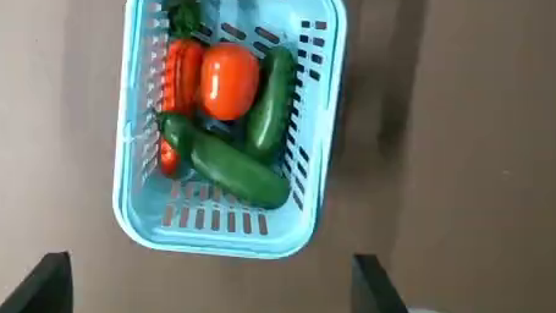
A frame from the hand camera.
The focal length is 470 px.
Q: Judging by the image, how wide do you think the orange-red tomato at 230,66 is?
A: 2.5in.
Q: How wide does the green vegetable at 243,176 measure?
A: 1.7in.
Q: How long is the green vegetable at 243,176 in reality?
A: 6.4in.
Q: Give me the depth of the orange-red tomato at 230,66.
A: 20.1in.
